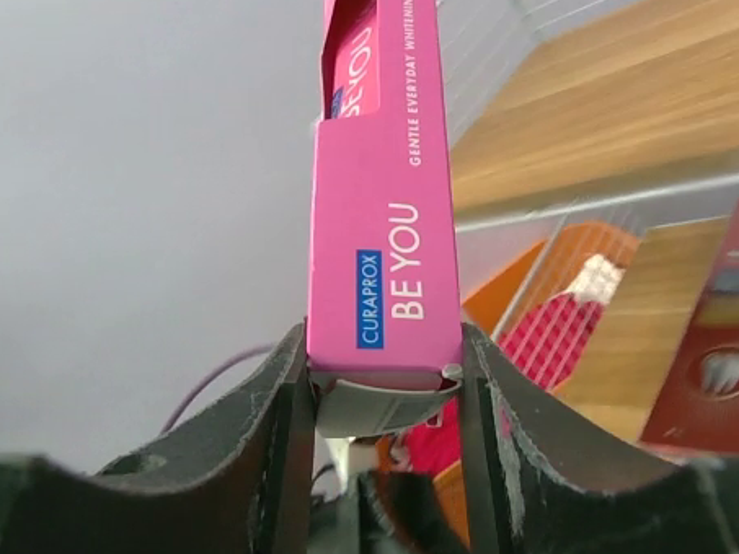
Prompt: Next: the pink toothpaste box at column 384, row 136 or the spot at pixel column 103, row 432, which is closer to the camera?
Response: the pink toothpaste box at column 384, row 136

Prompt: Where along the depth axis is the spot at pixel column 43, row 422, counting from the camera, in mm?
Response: 765mm

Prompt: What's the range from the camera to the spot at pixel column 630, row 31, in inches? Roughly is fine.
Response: 13in

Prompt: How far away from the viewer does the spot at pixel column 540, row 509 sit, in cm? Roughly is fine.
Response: 7cm

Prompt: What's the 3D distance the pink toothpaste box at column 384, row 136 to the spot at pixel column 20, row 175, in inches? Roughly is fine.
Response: 25in

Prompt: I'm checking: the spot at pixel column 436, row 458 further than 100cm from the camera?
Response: no

